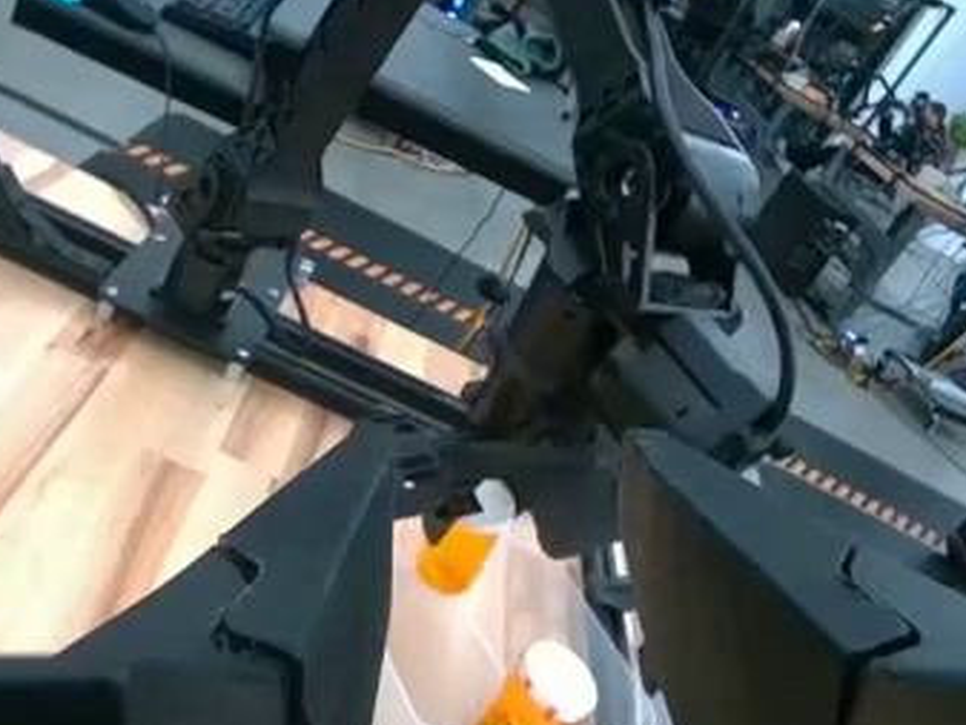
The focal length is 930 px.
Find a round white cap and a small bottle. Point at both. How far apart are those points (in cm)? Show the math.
Round white cap: at (563, 683), depth ~ 50.8 cm
Small bottle: at (468, 554), depth ~ 59.9 cm
Offset across the image ~ 6.7 cm
Depth offset = 59.9 - 50.8 = 9.1 cm
Straight-line distance = sqrt(offset across the image**2 + depth offset**2) = sqrt(6.7**2 + 9.1**2) = 11.3 cm
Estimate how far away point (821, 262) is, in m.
5.015
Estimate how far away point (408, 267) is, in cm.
296.6
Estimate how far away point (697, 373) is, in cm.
38.5
